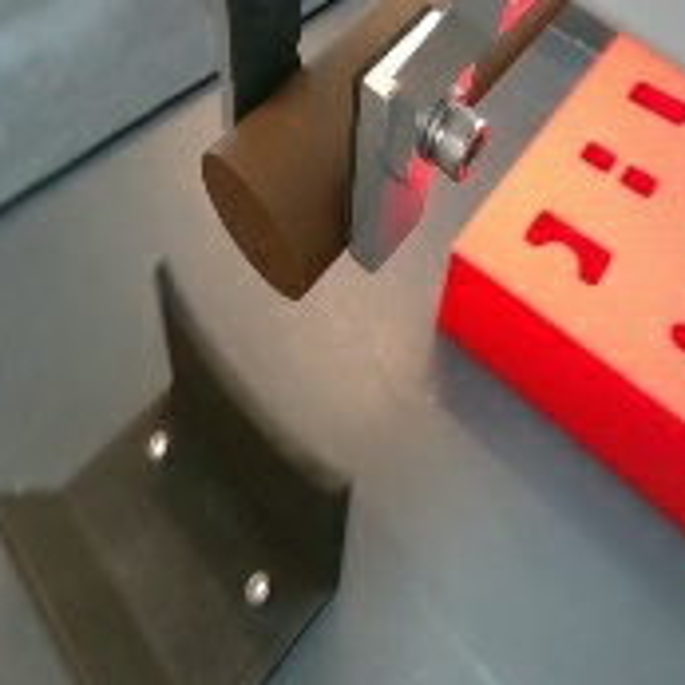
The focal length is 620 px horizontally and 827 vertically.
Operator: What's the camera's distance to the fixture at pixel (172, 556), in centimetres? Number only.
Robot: 28.7
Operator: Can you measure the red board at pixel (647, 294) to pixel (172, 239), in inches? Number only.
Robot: 10.9
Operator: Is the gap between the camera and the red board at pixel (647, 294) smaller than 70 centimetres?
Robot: Yep
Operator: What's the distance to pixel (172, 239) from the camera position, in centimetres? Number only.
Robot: 39.3
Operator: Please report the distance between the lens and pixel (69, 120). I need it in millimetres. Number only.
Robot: 411
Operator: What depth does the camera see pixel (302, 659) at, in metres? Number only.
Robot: 0.279
